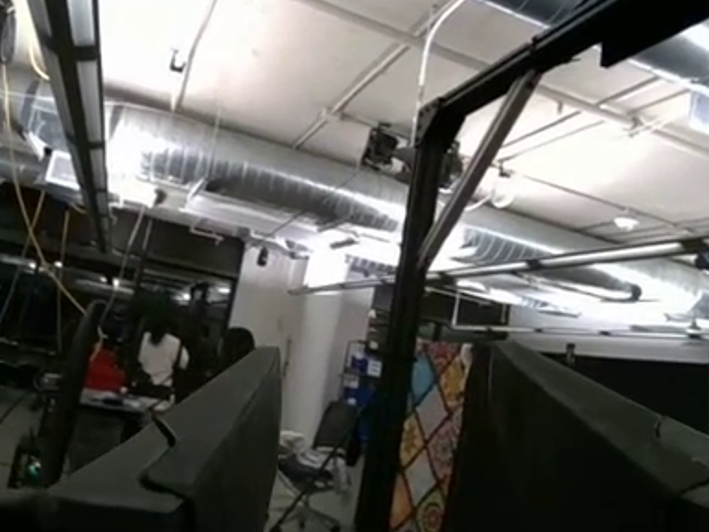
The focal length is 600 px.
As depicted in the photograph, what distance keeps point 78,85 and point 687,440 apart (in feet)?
8.761

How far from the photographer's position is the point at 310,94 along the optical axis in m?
4.074

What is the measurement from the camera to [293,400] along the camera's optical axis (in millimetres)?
5840

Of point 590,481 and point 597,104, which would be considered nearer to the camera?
point 590,481

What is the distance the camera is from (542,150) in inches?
160.33

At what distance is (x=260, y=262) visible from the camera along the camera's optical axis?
597.1 cm

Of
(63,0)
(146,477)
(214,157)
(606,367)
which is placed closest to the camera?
(146,477)

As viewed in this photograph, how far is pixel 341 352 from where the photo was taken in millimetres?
5926

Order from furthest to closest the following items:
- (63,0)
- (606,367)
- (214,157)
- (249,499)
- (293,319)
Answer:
(293,319)
(214,157)
(606,367)
(63,0)
(249,499)

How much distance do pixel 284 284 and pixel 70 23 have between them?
4322mm

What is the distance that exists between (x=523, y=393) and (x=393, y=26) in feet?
11.165

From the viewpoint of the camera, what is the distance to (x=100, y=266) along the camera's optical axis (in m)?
5.554

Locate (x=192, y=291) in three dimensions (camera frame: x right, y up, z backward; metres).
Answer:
(-1.583, -0.251, -5.749)

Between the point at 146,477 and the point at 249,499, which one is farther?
the point at 249,499

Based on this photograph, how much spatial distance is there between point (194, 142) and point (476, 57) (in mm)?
2341

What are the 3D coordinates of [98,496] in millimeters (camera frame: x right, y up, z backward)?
(-24, -22, -55)

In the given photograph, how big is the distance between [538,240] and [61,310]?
4.338 m

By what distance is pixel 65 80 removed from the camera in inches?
90.23

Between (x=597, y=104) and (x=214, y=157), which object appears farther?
(x=214, y=157)

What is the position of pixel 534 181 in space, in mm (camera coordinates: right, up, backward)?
(1352, 638, -4544)

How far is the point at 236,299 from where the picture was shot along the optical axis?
5.882 m

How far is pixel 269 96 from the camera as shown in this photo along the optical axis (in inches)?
164.91

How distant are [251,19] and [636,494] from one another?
3.592 m
